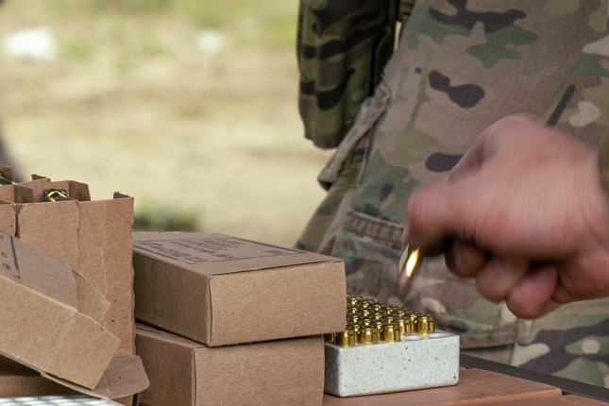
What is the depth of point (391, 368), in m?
1.55
